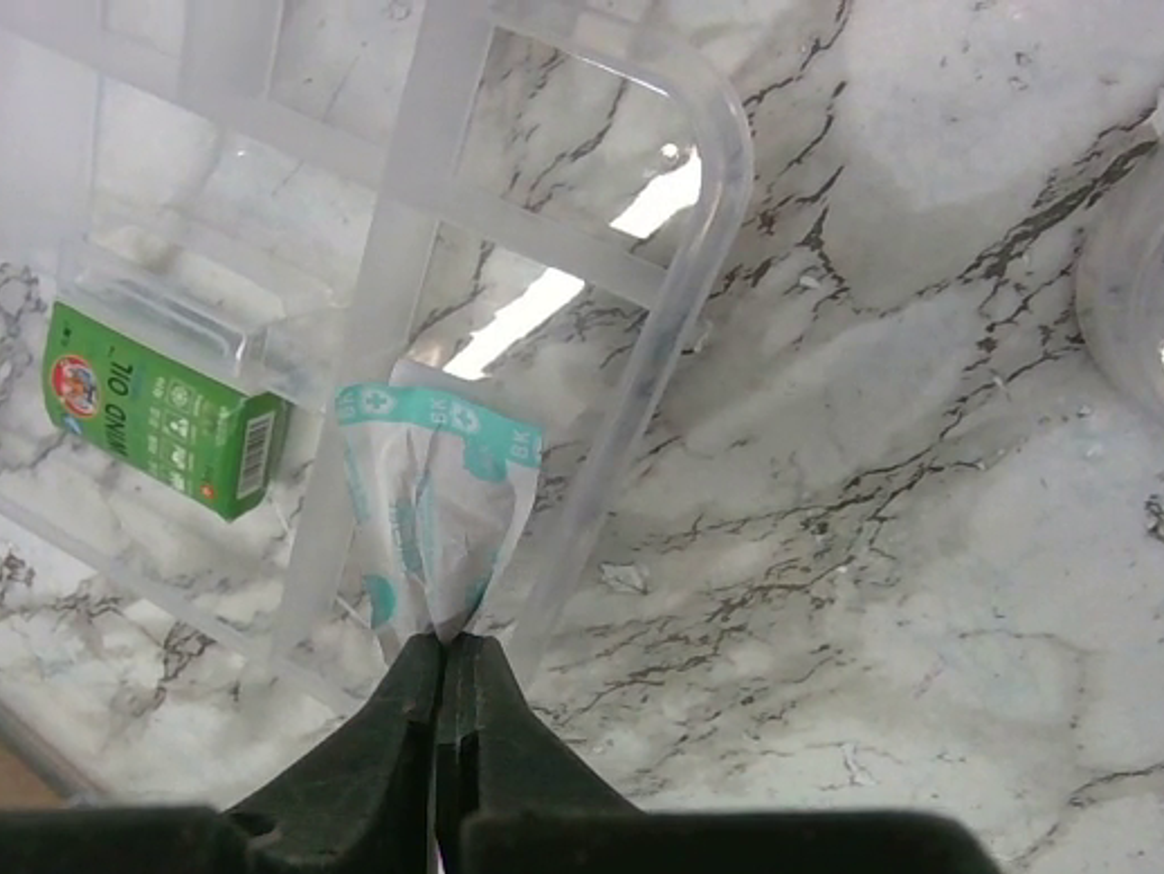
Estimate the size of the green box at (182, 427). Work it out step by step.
Physical size ~ 5.9 cm
Edge pixels: (43, 366), (275, 468)
Size in the image = sqrt((275 - 43)**2 + (468 - 366)**2) = 253 px
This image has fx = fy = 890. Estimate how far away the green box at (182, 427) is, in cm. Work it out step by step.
Depth = focal length * physical size / size in the image = 890 * 5.9 / 253 = 20.8 cm
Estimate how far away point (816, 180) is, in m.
0.152
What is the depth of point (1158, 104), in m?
0.131
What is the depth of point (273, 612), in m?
0.244
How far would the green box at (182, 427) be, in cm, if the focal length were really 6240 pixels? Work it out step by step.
Depth = focal length * physical size / size in the image = 6240 * 5.9 / 253 = 145.5 cm
